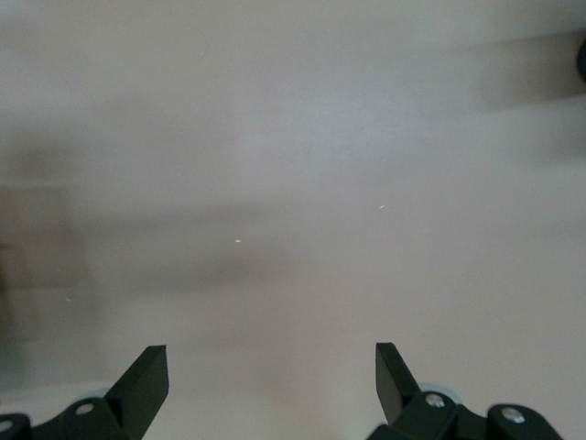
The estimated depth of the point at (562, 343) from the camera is 0.633 metres.
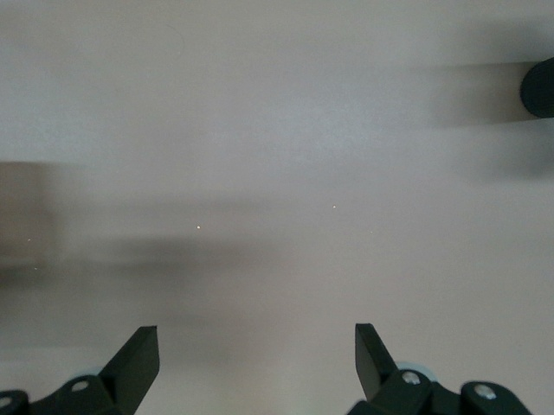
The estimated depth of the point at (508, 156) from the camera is 0.583 metres.
